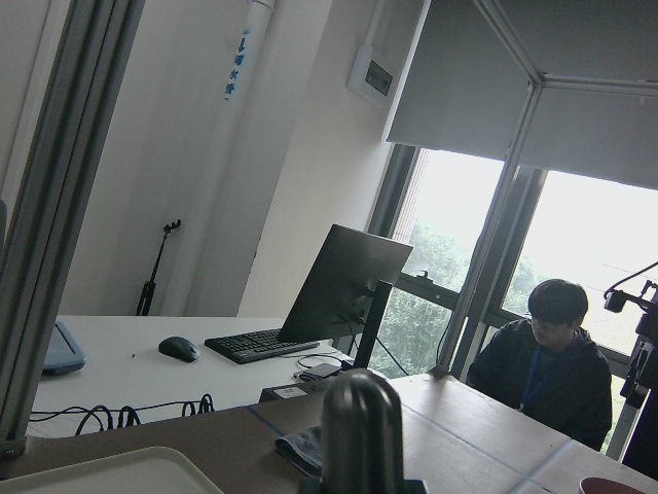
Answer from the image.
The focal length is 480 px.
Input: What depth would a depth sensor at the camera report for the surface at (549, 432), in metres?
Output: 1.23 metres
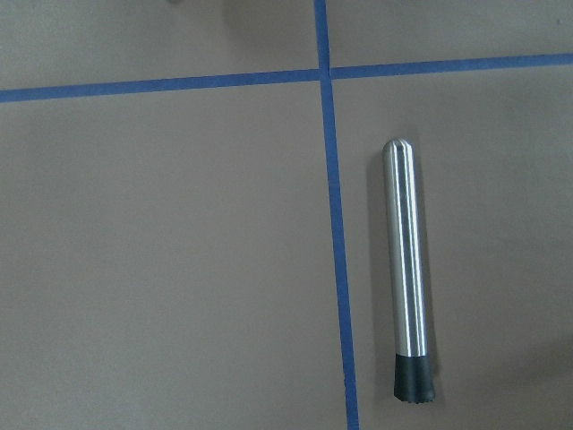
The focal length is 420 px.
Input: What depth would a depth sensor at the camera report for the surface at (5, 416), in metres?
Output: 0.34 metres
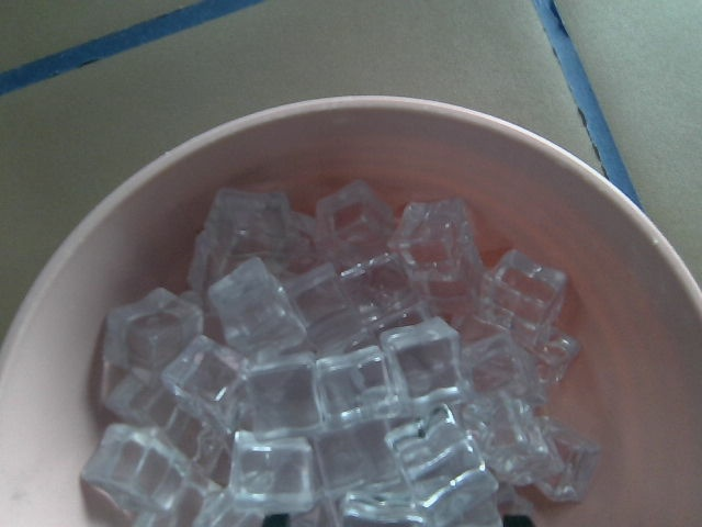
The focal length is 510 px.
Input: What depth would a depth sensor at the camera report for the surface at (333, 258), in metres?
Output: 0.18 metres
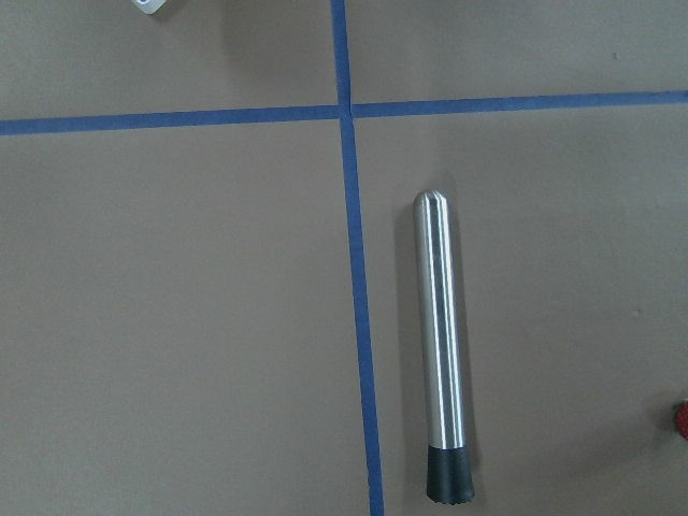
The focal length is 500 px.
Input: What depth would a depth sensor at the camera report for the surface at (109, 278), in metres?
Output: 0.33 metres
